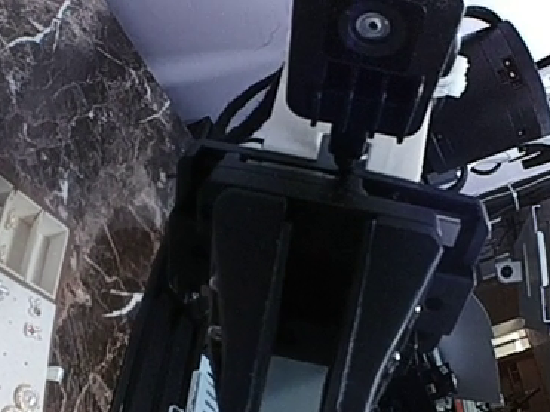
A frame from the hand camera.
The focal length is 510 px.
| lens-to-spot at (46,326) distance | 266 millimetres |
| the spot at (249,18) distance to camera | 592 millimetres |
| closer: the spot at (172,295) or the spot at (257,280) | the spot at (257,280) |
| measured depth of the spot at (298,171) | 156 millimetres |
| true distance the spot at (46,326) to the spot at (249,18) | 451 millimetres |
